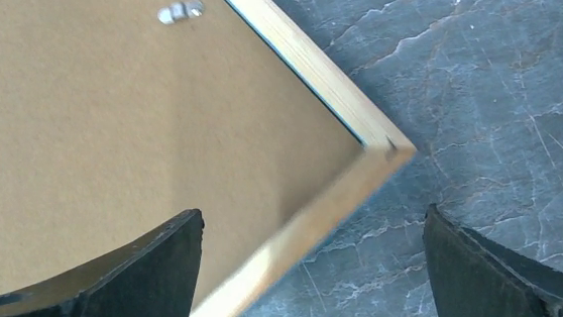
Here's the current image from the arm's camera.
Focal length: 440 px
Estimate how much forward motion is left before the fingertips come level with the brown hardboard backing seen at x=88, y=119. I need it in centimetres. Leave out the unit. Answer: 7.8
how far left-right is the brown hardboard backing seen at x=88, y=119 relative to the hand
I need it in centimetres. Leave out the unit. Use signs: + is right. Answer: -11.5
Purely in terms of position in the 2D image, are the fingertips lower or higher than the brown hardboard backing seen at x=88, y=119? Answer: lower
